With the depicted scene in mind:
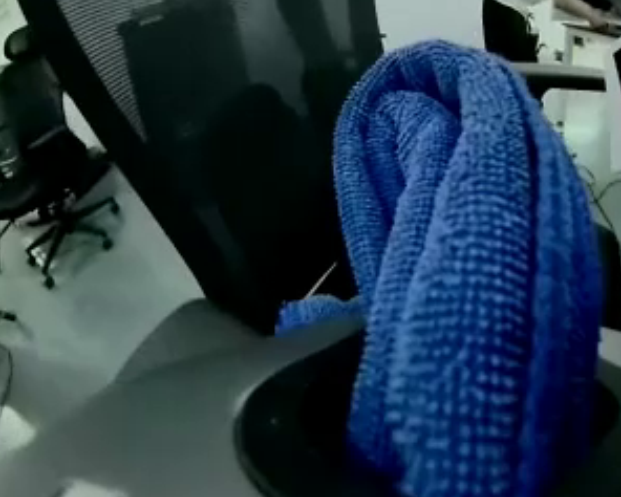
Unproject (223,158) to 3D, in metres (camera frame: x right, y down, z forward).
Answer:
(-0.092, -0.087, 0.333)

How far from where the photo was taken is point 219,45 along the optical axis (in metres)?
0.313

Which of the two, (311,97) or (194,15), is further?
(311,97)

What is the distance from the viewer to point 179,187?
0.309 meters

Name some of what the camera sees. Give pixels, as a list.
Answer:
- bunched blue cloth (462, 303)

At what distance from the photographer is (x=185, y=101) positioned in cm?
30.1

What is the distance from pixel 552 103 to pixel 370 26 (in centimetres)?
247.0

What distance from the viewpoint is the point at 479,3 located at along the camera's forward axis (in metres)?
1.506

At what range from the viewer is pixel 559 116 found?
62.42 inches

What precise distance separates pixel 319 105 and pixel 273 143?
9.4cm

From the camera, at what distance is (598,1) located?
89.4 cm

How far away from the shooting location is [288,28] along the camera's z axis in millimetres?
360

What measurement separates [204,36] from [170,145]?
121mm

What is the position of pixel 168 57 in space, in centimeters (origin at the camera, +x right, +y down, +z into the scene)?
(-15.1, -16.9, 28.4)

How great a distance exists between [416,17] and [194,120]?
6.891ft

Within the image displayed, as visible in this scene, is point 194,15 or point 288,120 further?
point 288,120

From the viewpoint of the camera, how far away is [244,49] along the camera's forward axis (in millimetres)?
331
